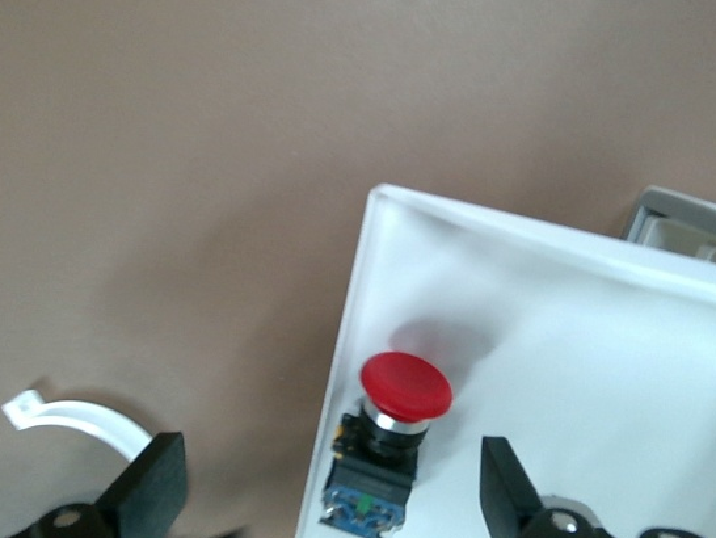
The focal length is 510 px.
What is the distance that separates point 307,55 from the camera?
32.7cm

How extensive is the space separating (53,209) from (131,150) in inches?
3.29

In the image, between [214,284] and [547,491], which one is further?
[214,284]

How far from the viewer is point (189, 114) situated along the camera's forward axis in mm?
350

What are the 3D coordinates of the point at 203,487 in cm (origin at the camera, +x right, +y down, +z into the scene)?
(-13.6, 19.4, 45.3)

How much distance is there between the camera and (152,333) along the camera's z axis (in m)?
0.410

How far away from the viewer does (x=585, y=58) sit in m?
0.305

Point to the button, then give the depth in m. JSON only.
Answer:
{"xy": [386, 440], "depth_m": 0.214}

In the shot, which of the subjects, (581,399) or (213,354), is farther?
(213,354)

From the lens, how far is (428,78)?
321 mm

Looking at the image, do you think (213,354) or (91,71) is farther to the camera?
(213,354)

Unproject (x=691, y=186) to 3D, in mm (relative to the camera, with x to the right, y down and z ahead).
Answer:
(215, -53, 319)

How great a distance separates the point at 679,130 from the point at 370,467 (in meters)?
0.277

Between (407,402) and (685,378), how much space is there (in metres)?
0.108

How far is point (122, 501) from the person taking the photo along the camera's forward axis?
11.6 centimetres

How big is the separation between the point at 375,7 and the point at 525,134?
4.87 inches

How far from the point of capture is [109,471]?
460mm

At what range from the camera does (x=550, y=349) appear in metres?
0.200
